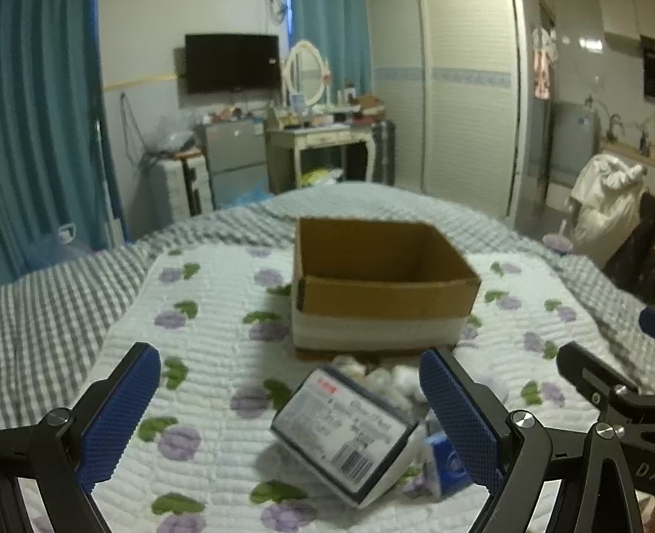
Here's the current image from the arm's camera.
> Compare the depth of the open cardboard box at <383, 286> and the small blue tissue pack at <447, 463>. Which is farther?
The open cardboard box sits farther back.
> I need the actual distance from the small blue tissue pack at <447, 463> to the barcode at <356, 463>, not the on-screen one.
Around 7.2 cm, point to point.
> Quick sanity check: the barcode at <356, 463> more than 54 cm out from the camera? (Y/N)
N.
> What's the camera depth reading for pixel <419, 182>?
Looks like 279.0 cm.
